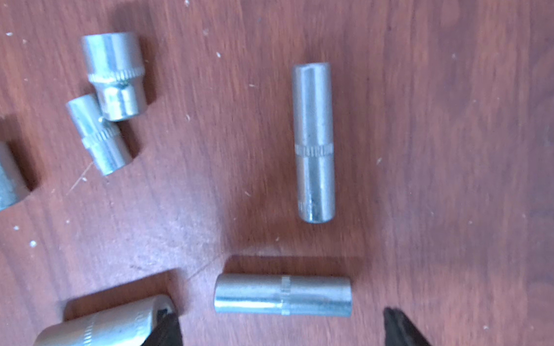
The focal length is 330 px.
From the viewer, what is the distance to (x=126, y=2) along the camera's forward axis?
99mm

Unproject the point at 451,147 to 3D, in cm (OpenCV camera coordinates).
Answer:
(5.5, -0.8, 10.2)

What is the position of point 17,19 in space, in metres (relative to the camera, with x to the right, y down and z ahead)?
(-0.081, -0.045, 0.104)

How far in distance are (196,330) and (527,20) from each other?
0.15m

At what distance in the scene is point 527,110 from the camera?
96 millimetres

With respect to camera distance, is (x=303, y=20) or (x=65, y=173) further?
(x=65, y=173)

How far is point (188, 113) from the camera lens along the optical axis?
107 mm

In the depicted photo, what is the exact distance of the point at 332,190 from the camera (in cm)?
10.1

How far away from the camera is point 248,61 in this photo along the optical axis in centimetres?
10.0

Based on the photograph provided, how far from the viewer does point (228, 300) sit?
0.12 m

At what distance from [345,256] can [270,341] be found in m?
0.04

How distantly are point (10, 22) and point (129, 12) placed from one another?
0.04 metres

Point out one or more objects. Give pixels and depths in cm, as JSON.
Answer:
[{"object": "slim steel socket", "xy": [283, 295], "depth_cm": 11.2}]

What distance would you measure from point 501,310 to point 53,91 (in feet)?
0.55

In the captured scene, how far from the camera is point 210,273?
4.84 inches

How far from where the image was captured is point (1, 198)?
110 mm
